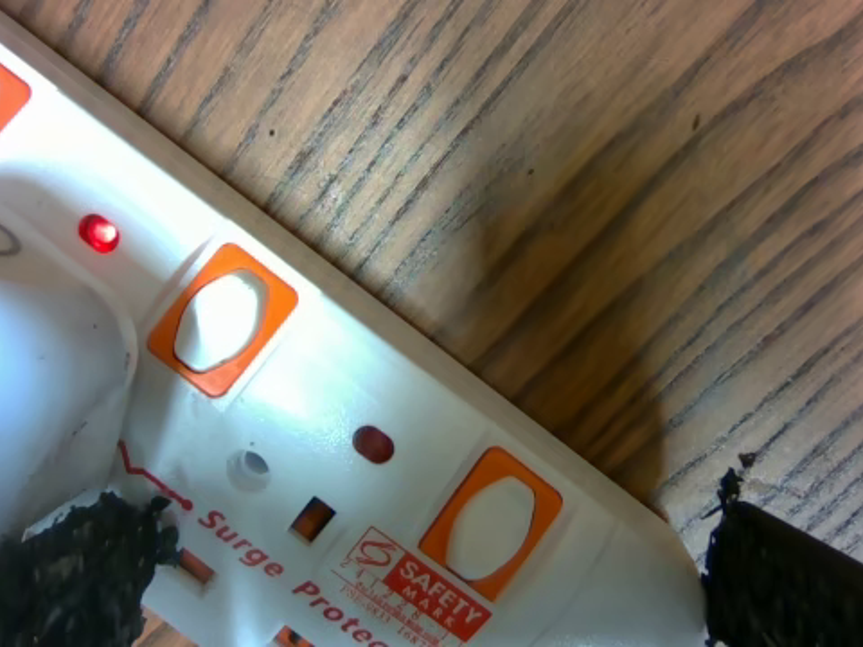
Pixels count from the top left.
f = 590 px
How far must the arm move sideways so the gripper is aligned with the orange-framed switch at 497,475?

Right: 1.0 cm.

